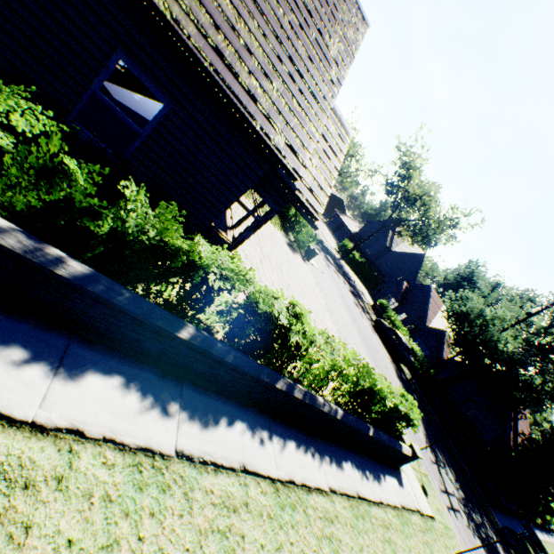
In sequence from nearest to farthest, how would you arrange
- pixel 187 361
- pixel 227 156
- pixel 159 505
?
pixel 159 505 < pixel 187 361 < pixel 227 156

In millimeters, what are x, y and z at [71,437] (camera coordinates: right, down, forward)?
(-2227, 1745, 3096)

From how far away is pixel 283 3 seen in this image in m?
6.10

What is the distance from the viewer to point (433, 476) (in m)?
13.1

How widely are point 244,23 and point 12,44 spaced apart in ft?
12.3

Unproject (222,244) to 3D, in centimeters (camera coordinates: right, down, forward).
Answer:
(-145, -89, 764)

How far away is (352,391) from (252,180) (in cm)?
602

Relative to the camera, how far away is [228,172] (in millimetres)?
5990

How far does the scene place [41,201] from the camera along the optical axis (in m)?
4.84

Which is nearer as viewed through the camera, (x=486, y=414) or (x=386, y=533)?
(x=386, y=533)

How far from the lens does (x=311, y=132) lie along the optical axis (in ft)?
21.4

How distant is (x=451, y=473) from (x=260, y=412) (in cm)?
1665

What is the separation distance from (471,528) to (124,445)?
17.0 metres

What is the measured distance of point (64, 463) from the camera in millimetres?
2919

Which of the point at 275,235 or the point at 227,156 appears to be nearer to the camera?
the point at 227,156

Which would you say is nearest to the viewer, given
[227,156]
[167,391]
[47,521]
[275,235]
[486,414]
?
[47,521]

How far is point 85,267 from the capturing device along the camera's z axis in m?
3.70

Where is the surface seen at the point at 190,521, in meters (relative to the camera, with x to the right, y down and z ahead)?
(-1.07, 3.03, 3.54)

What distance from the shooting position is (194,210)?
20.9 ft

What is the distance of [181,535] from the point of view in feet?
11.1

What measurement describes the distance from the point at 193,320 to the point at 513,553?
23.3 m

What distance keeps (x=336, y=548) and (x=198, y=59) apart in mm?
8870

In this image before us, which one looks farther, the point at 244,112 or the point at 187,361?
the point at 244,112
